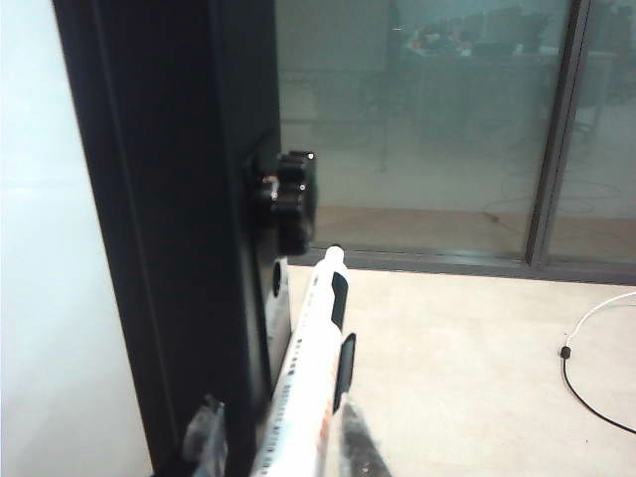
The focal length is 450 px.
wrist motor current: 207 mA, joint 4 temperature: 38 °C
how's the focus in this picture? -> it's a bit soft overall, and the gripper fingers at the bottom look blurry.
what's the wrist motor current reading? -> 207 mA
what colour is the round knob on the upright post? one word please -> black
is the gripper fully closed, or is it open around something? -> it's not fully closed, since its fingers are apart with a pen between them.
Do you think the black knob at <286, 198> or the pen at <310, 349> is closer to the camera? -> In the depth comparison of the black knob at <286, 198> and the pen at <310, 349>, the closer one is the black knob.
